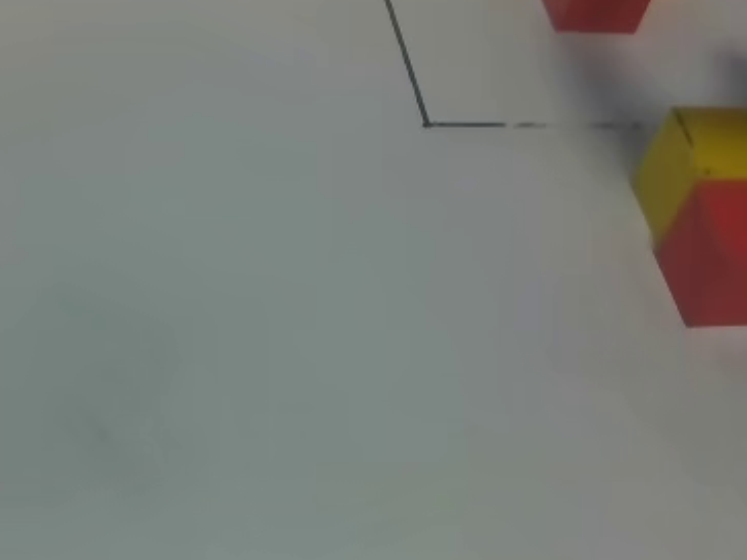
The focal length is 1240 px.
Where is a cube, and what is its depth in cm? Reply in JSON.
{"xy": [743, 253], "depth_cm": 44.7}
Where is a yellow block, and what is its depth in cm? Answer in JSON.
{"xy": [706, 142], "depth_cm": 47.3}
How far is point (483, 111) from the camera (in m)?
0.532
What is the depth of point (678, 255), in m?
0.477
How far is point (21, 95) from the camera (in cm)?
50.8
